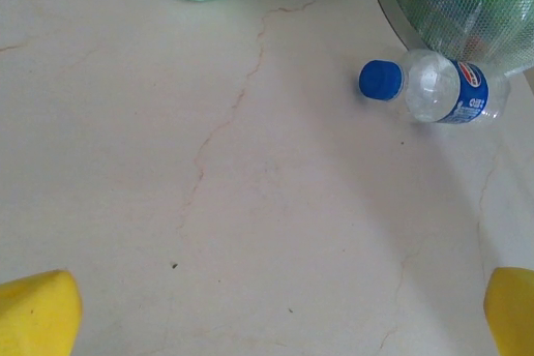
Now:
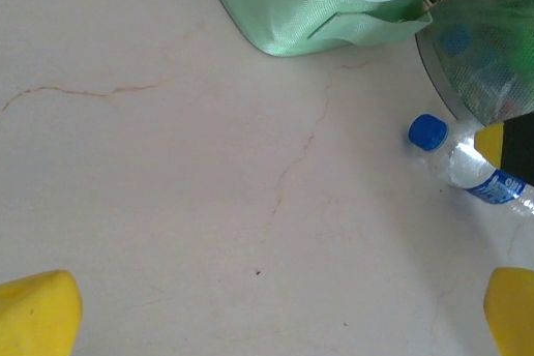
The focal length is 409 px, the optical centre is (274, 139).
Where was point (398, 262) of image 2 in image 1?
[355, 229]
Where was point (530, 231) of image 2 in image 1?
[502, 176]
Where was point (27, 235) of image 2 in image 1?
out of view
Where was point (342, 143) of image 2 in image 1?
[281, 98]
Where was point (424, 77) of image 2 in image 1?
[380, 16]
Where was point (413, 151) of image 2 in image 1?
[367, 101]
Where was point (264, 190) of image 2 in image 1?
[180, 165]
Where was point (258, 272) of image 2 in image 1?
[174, 265]
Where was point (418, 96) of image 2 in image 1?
[371, 39]
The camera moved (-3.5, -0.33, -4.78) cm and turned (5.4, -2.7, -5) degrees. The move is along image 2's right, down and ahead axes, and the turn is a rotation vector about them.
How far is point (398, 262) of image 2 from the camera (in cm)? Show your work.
Match in image 1: (355, 229)
Lens distortion: small
Without the rotation = (355, 229) rotated by (-5.4, 2.7, 5) degrees = (367, 279)
Disparity in x = 367 - 398 = -31 px
Pixels from centre = 367 - 274 = 93 px
Depth = (focal length * move right - pixels from centre * move ahead) / disparity = (409 * (-3.5) - 93 * (-4.78)) / (-31) = (-1431.5 - (-444.54)) / (-31) = -986.96 / (-31) = 31.8 cm
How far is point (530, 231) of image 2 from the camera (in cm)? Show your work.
Match in image 1: (502, 176)
Lens distortion: small
Without the rotation = (502, 176) rotated by (-5.4, 2.7, 5) degrees = (526, 239)
Disparity in y = 239 - 231 = 8 px, too small to triangulate
Depth by eye ~ 45.7 cm
